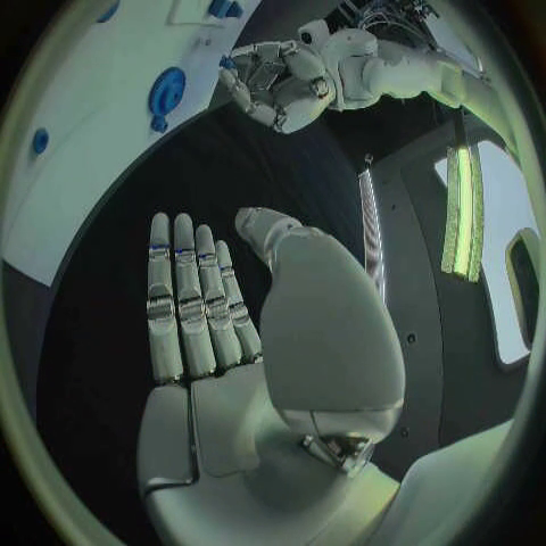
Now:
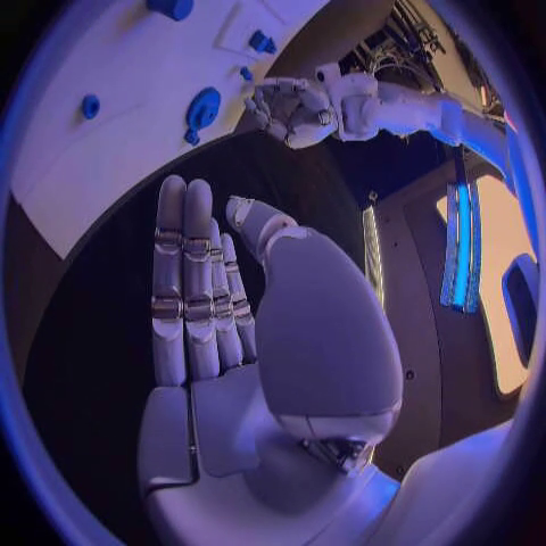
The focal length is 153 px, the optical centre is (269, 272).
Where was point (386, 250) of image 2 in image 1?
[384, 214]
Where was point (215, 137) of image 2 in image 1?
[186, 118]
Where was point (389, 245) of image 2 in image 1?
[387, 207]
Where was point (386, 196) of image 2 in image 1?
[382, 157]
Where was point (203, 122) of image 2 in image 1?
[168, 105]
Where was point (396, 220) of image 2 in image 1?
[393, 182]
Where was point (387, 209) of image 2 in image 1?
[384, 171]
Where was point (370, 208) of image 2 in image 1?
[366, 171]
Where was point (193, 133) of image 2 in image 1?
[160, 120]
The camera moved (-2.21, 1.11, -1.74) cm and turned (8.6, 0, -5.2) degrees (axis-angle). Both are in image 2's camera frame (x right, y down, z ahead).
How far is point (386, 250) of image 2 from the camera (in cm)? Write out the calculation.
Same point in image 1: (384, 214)
Lens distortion: too large to triangulate
Depth ≈ 187.5 cm
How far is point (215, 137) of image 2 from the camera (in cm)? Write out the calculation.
Same point in image 1: (186, 118)
Lens distortion: too large to triangulate
Depth ≈ 27.0 cm
